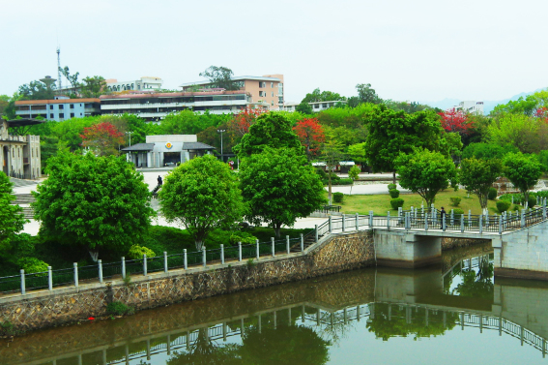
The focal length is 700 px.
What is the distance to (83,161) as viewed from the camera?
26.6m

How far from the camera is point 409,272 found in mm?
33061

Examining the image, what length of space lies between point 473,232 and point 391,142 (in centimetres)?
1911

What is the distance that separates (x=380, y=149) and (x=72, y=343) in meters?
32.1

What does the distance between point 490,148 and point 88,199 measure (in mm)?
34188

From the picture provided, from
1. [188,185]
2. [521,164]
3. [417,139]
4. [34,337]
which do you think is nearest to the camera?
[34,337]

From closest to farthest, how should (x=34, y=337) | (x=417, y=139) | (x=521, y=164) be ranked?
1. (x=34, y=337)
2. (x=521, y=164)
3. (x=417, y=139)

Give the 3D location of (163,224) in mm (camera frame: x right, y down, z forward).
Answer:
(-5720, 2189, 37021)

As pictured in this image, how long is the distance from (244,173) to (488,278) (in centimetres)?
1269

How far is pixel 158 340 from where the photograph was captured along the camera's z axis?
23.8 m

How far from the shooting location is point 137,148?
71882mm

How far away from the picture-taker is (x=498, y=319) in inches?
1022

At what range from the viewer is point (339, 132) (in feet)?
238

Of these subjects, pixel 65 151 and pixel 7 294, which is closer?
pixel 7 294

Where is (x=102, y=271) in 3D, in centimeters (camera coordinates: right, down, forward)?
(-616, 323, 2574)

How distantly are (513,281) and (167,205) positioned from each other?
1563cm

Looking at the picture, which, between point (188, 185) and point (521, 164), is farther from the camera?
point (521, 164)

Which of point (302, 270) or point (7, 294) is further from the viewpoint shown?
point (302, 270)

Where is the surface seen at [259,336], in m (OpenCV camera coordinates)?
(-0.50, 5.36, 24.21)

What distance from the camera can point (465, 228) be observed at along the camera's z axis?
32165 millimetres

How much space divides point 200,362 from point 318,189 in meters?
12.6

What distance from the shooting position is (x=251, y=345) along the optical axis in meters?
23.2

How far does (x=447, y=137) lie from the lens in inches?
2305
